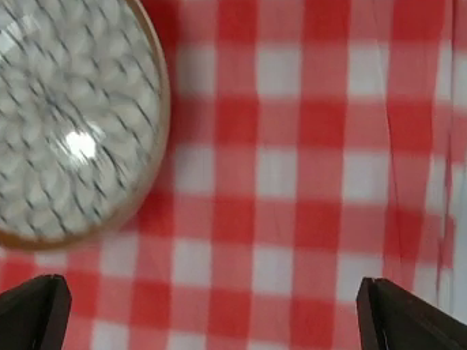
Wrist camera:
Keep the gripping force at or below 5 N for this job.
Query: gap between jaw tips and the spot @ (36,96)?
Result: 29.0 centimetres.
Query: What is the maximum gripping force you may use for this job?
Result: 5 N
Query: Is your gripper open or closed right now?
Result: Open, fingers wide apart
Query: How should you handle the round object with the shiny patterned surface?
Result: Grip its rim gently and keep it level
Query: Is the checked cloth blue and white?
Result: No, it's red and white
